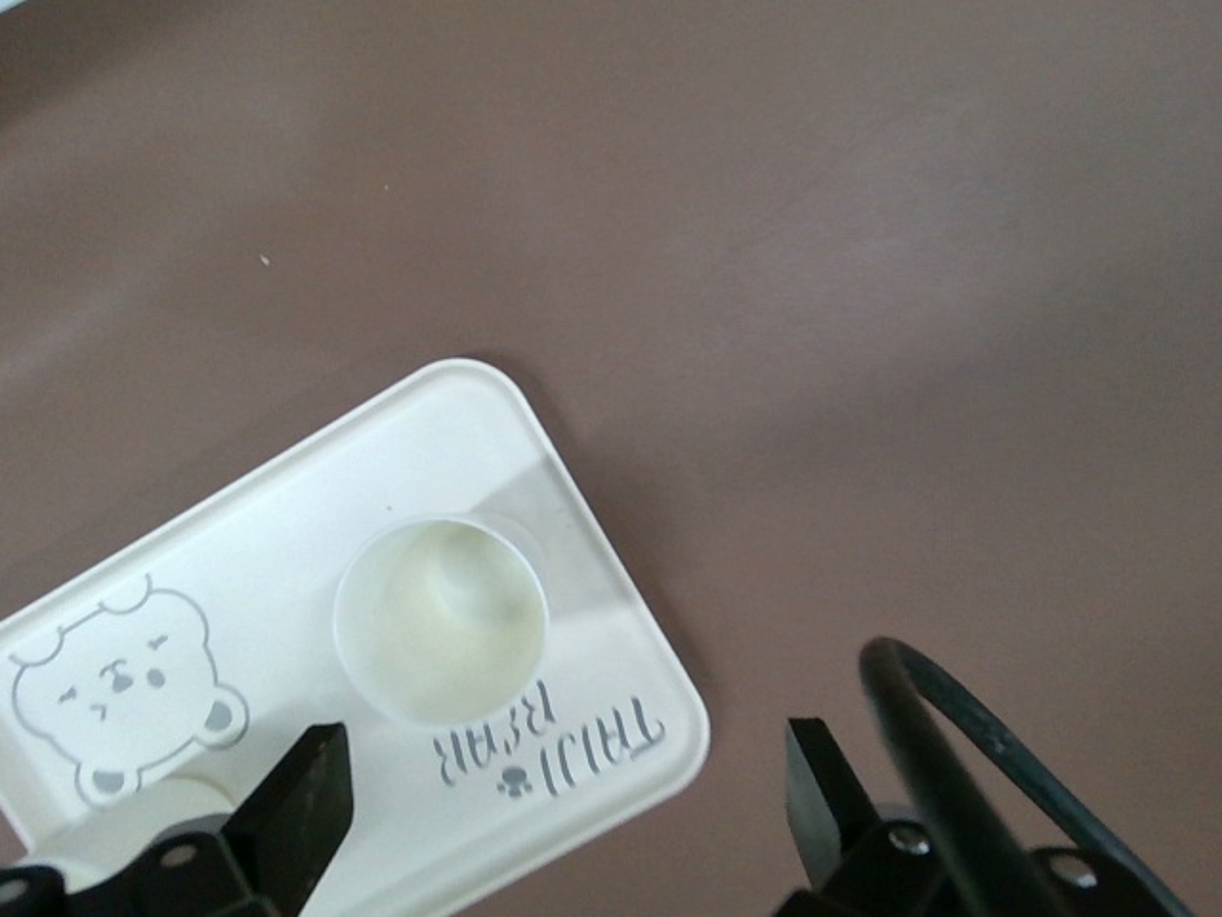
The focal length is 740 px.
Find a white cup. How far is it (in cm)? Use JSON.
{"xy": [440, 600], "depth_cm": 34.0}
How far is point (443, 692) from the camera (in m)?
0.341
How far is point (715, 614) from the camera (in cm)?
34.0
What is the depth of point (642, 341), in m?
0.333
